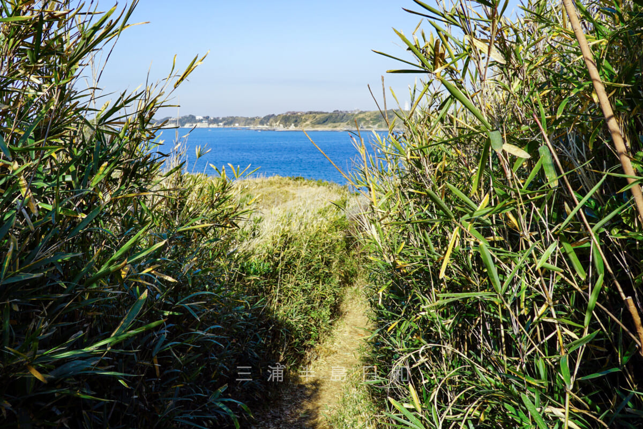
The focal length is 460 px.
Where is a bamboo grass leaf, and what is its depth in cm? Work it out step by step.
Pixel: (581, 204)
Edges: (558, 230), (606, 176)
Apparent size = sqrt((606 - 558)^2 + (230 - 176)^2) = 72 px
Real size: about 13.1 cm
Depth = focal length * real size / apparent size = 460 * 13.1 / 72 = 83.7 cm
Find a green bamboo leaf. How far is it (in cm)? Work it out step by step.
Pixel: (113, 339)
Edges: (55, 357), (164, 321)
Apparent size = sqrt((164 - 55)^2 + (357 - 321)^2) = 115 px
Real size: about 25.1 cm
Depth = focal length * real size / apparent size = 460 * 25.1 / 115 = 100.4 cm
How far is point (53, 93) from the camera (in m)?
1.14
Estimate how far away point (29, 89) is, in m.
1.09
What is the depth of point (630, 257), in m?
0.98
